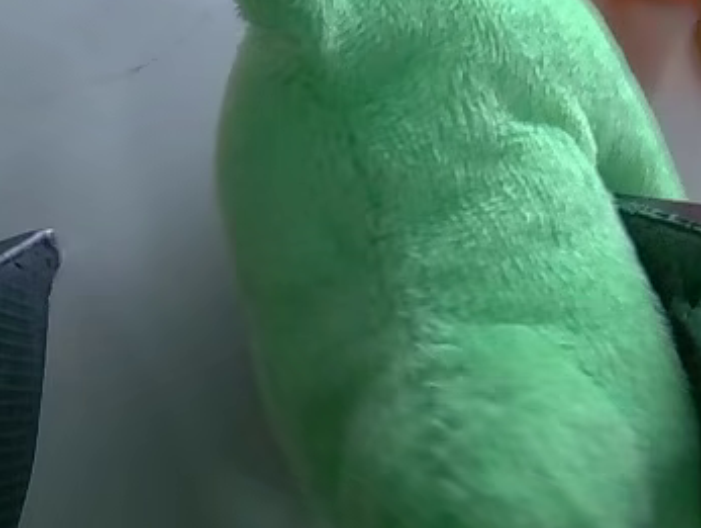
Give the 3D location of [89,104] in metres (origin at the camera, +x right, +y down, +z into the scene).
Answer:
(-0.041, -0.025, 0.121)

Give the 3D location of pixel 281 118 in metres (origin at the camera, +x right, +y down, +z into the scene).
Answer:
(-0.008, -0.016, 0.089)

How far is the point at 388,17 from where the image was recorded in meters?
0.088

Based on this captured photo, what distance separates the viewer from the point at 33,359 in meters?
0.091

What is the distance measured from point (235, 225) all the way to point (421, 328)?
2.9cm

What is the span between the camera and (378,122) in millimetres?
85

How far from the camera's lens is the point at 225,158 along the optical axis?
9.6 centimetres

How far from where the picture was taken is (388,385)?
0.240ft

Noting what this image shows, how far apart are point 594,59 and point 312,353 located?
54mm

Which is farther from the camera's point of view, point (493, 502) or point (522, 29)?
point (522, 29)

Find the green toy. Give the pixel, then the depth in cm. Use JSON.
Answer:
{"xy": [461, 304], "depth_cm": 7.6}

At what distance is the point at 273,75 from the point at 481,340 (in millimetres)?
38

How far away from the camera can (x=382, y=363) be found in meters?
0.075

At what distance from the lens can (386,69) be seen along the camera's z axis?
0.286 ft

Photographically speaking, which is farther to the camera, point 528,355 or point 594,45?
point 594,45

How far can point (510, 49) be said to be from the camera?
0.093 metres

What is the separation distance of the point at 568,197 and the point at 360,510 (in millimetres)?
37
